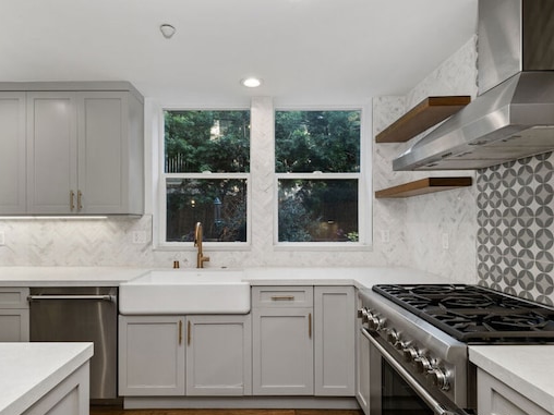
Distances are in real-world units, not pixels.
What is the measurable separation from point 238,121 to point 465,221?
6.67 feet

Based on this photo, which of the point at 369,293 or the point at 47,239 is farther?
the point at 47,239

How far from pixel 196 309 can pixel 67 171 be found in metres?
1.48

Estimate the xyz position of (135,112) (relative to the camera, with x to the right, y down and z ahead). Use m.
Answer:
(-1.15, -0.77, 3.05)

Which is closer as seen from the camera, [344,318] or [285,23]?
[285,23]

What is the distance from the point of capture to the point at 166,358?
2.54 meters

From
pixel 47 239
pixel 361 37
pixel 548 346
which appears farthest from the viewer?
pixel 47 239

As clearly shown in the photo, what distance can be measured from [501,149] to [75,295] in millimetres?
2598

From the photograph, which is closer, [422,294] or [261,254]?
[422,294]

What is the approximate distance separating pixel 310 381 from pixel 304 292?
61cm

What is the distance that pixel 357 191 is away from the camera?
3.47 metres

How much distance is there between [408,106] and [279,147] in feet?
3.70

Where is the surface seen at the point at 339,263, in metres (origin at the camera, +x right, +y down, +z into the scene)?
(0.53, 0.48, 3.29)

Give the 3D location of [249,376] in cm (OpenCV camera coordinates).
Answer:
(-19, 116, 258)

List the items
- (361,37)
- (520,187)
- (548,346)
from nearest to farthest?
(548,346) < (520,187) < (361,37)

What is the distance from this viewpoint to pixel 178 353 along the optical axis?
2543mm

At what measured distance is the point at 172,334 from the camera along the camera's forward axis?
254 cm

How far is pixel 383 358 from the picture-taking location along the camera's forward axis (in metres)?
2.00

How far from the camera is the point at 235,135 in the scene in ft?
11.3

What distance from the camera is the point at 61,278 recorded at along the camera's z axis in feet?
8.31

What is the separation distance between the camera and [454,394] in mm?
1247

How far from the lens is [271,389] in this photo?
2.59 meters

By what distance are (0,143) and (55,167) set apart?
1.53 feet
